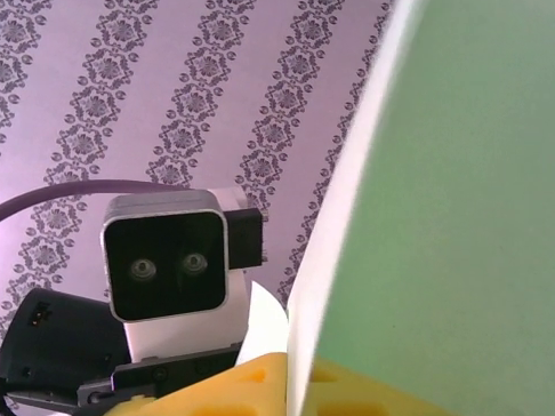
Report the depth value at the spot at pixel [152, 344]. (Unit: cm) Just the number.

16.2

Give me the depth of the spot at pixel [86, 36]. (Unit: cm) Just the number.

66.8

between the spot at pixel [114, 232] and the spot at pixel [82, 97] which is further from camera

spot at pixel [82, 97]

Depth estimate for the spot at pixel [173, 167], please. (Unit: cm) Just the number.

71.2

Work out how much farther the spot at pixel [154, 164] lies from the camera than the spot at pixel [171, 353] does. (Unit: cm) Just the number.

54.1

